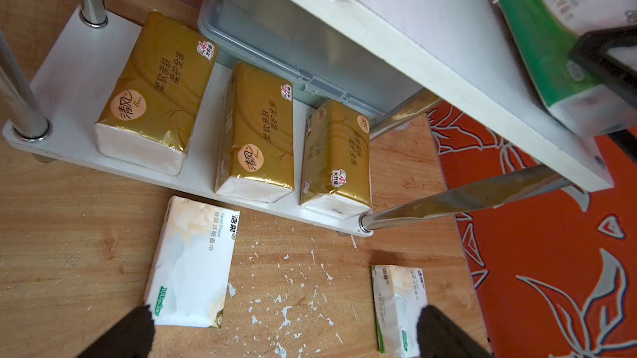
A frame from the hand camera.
Q: Please state the horizontal and vertical adjustment that aligns the gripper's axis with the white tray at x=80, y=70. (Unit: cm) Tell me briefly.
A: That's 23.8 centimetres left and 4.2 centimetres up.
Q: Along the approach direction, how far is the white tray at x=80, y=70 past the fingertips, in cm? Tell me briefly.
A: 26.7 centimetres from the fingertips.
